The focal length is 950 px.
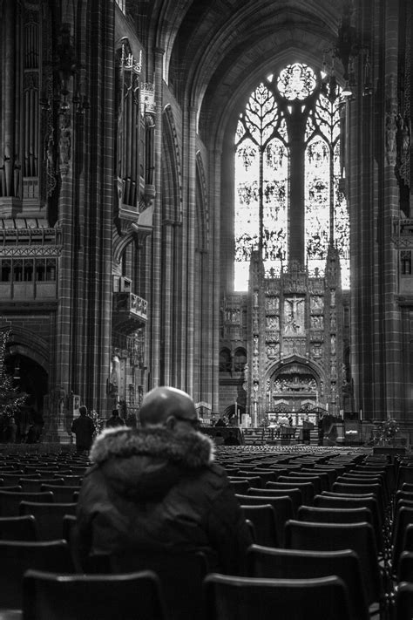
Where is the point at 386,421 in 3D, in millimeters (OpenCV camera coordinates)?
(6133, 3801, 32312)

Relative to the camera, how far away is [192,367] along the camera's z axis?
53.4 meters

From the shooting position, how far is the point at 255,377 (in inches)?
2227

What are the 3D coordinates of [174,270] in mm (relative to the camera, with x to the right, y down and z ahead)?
(-1797, -2215, 53562)

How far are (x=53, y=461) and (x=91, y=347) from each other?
20370 mm

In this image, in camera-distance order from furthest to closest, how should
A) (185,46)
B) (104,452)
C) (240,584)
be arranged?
1. (185,46)
2. (104,452)
3. (240,584)

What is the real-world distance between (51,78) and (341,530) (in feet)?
107

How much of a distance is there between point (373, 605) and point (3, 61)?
33168mm

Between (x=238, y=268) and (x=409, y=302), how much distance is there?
2721 centimetres

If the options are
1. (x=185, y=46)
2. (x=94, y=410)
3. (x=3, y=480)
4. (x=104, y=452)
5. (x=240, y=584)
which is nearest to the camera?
(x=240, y=584)

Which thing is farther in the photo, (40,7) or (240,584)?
(40,7)

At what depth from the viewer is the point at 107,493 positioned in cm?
466

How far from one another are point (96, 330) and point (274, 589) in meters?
32.5

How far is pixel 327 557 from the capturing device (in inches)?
166

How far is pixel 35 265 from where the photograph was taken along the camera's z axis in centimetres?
3547

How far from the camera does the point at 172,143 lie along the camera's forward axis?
173 ft

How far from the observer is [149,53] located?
4741 centimetres

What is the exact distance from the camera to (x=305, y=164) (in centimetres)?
6162

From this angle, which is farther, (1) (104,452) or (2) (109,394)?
(2) (109,394)

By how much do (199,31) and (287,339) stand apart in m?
18.8

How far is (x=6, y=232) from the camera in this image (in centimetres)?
3578

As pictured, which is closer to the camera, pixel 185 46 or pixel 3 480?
pixel 3 480

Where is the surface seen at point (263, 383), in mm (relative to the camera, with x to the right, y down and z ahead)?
(3407, 4369, 56594)
